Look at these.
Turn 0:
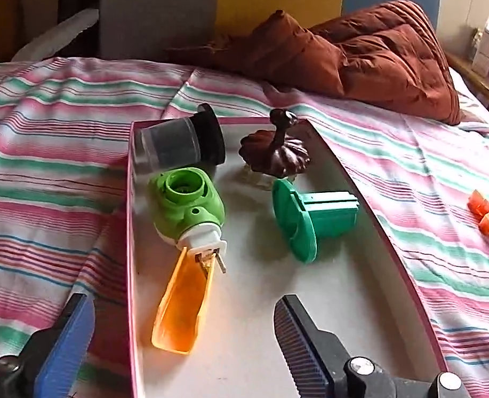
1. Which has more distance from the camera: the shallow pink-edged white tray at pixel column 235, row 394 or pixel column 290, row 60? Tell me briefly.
Probably pixel column 290, row 60.
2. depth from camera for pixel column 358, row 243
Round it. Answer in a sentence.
Pixel column 358, row 243 sits about 0.27 m away.
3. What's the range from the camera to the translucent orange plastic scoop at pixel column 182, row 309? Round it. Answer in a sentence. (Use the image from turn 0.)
The depth is 0.19 m.
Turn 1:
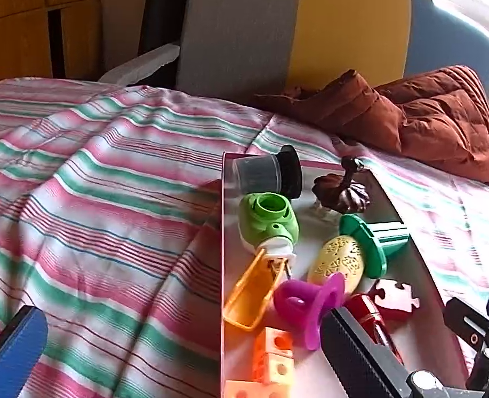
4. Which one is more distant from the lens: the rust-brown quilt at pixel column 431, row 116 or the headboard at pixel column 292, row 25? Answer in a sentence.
The headboard is farther.
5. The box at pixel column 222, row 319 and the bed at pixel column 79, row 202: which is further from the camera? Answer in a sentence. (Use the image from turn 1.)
The bed is deeper.
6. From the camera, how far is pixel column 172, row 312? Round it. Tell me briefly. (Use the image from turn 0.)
Depth: 0.18 m.
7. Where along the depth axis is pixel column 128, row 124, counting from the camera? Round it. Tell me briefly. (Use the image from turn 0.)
Approximately 0.35 m.
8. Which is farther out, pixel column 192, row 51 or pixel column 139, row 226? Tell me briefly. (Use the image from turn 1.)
pixel column 192, row 51
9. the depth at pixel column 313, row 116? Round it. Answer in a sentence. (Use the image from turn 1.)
It's 0.53 m away.
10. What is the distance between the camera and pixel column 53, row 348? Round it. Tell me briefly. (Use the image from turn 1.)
Around 0.18 m.
